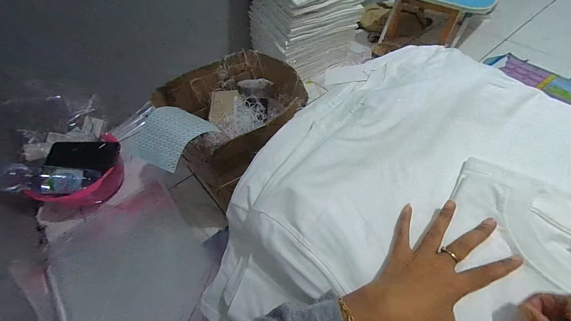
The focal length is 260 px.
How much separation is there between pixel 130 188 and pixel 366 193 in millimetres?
707

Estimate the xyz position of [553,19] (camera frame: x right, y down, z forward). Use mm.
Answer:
(1471, -777, 1406)

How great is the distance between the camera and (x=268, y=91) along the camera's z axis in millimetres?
754

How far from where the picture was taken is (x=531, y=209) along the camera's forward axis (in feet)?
0.979

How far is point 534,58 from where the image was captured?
114.9 centimetres

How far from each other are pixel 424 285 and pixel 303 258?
5.37 inches

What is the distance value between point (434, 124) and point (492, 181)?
10.3 cm

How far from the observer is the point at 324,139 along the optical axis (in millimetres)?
392

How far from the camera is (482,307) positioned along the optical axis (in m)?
0.264

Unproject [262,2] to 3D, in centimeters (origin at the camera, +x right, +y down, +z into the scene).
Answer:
(-8.6, -59.3, 96.2)

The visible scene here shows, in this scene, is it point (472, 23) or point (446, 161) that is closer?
point (446, 161)

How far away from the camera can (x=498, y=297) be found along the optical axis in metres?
0.267

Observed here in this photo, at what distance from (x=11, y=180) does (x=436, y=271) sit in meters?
0.856

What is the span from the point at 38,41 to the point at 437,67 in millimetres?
668

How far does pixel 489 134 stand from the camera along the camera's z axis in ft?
1.199

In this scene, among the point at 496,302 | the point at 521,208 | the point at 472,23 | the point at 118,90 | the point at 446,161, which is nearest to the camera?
the point at 496,302

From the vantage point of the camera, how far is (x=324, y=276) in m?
0.311

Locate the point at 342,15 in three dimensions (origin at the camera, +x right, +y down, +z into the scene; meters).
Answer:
(0.212, -0.547, 0.962)

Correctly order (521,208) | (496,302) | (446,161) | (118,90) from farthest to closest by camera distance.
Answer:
(118,90), (446,161), (521,208), (496,302)

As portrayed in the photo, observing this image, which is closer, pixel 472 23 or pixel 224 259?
pixel 224 259

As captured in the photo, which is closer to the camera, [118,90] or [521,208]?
[521,208]

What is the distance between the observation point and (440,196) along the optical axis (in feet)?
1.116

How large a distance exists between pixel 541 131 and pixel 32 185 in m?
1.004
